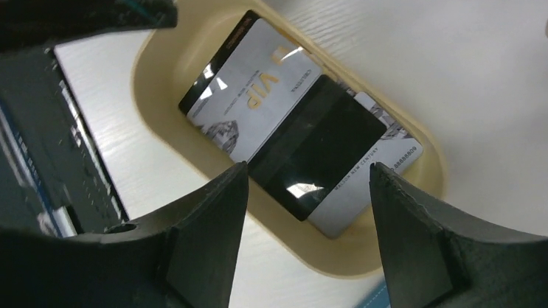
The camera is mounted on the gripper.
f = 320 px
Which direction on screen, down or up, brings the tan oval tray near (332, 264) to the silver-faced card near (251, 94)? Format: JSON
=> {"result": "up"}
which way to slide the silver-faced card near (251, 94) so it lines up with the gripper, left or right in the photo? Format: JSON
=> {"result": "right"}
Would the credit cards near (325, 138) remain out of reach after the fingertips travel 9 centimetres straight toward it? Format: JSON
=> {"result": false}
